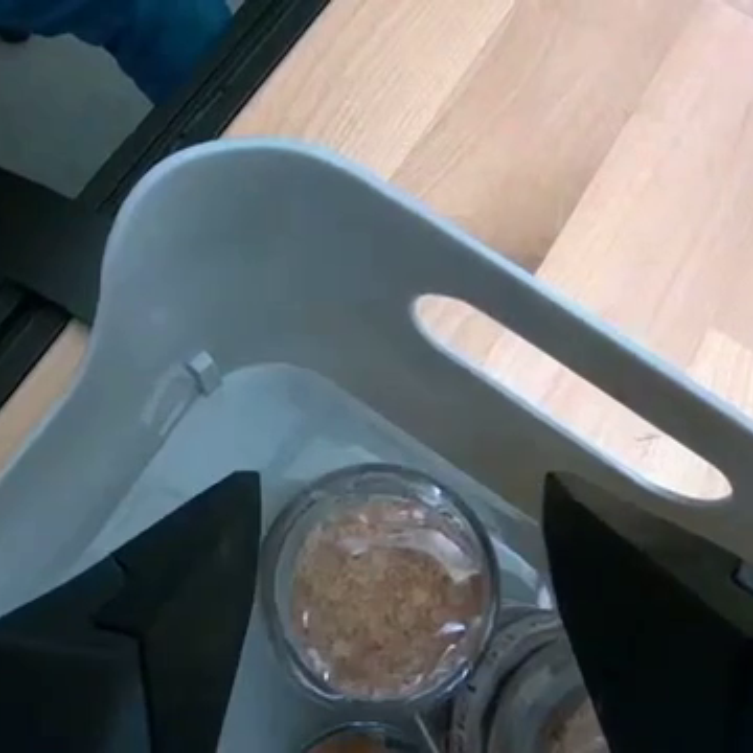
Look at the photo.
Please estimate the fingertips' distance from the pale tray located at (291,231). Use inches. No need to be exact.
2 inches.

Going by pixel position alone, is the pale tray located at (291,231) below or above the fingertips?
Above.

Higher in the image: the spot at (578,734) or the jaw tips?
The jaw tips.

